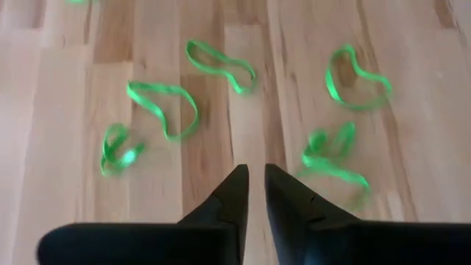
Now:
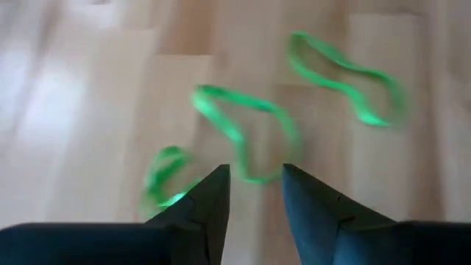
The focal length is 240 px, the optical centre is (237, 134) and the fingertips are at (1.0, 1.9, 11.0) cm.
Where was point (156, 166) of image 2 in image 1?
[107, 140]
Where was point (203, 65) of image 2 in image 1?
[130, 68]
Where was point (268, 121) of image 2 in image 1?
[179, 100]
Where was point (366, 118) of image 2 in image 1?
[238, 91]
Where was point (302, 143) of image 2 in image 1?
[201, 111]
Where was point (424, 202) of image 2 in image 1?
[272, 132]
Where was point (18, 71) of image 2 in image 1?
out of view
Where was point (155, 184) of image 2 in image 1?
[107, 152]
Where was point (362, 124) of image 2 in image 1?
[236, 94]
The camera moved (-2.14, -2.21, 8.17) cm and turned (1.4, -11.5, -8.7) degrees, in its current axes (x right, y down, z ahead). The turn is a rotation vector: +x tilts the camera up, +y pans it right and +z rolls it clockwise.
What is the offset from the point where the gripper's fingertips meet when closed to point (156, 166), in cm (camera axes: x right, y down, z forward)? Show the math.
Match in image 1: (107, 140)
Lens distortion: small
With the camera's turn undone = (107, 140) rotated by (-1.4, 11.5, 8.7) degrees = (164, 130)
Disparity in y = 130 − 166 = -36 px
Pixels from centre = 130 − 134 = -4 px
Depth = (focal length × move down − pixels from centre × move ahead) ÷ disparity = (240 × (-2.21) − (-4) × 8.17) ÷ (-36) = (-530.4 − (-32.68)) ÷ (-36) = -497.72 ÷ (-36) = 13.8 cm
Right of the camera = (x − centre x) × depth ÷ focal length = (156 − 237) × 13.8 ÷ 240 = -4.7 cm
Down from the camera = (y − centre y) × depth ÷ focal length = (166 − 134) × 13.8 ÷ 240 = 1.8 cm
From the fingertips = (right, down, depth) − fingertips = (-4.7, 1.8, 13.8) − (1.0, 1.9, 11.0) = (-5.7, -0.1, 2.8) cm
Between the fingers? no
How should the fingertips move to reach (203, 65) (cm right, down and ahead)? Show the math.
Match in image 1: (130, 68)
Lens distortion: small
With the camera's turn undone = (130, 68) rotated by (-1.4, 11.5, 8.7) degrees = (194, 67)
Disparity in x = 194 − 203 = -9 px, too small to triangulate
Depth ≈ 15.7 cm
Right of the camera = (x − centre x) × depth ÷ focal length = (203 − 237) × 15.7 ÷ 240 = -2.2 cm
Down from the camera = (y − centre y) × depth ÷ focal length = (65 − 134) × 15.7 ÷ 240 = -4.5 cm
From the fingertips = (right, down, depth) − fingertips = (-2.2, -4.5, 15.7) − (1.0, 1.9, 11.0) = (-3.2, -6.4, 4.7) cm
Between the fingers? no
